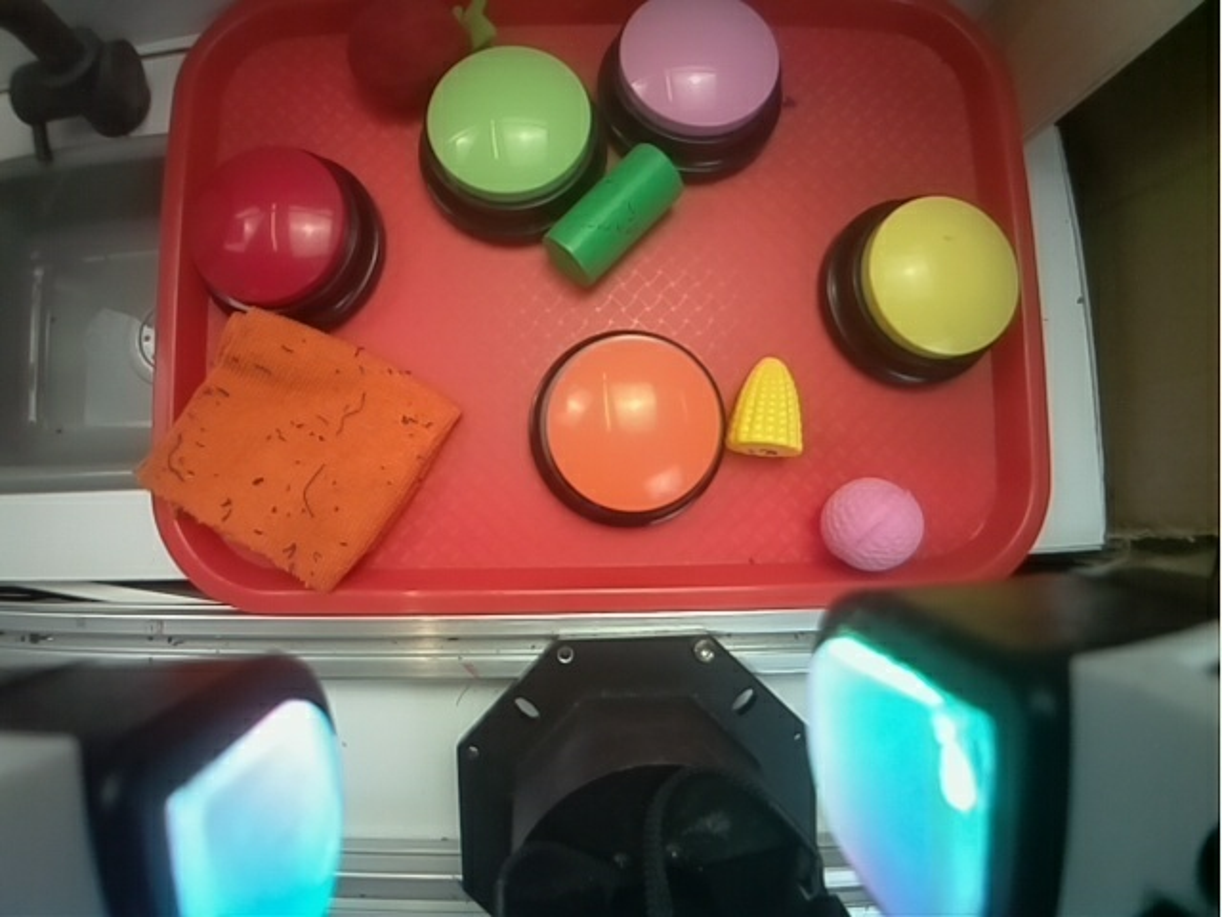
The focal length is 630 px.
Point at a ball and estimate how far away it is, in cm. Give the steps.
Location: (875, 526)
Edges: (820, 525), (925, 525)
Apparent size = 925 - 820 = 105 px
Real size ≈ 4.3 cm
Distance = focal length · real size / apparent size = 630 · 4.3 / 105 = 25.8 cm
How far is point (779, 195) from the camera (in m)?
0.298
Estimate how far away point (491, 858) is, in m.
0.267
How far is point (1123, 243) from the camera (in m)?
0.281
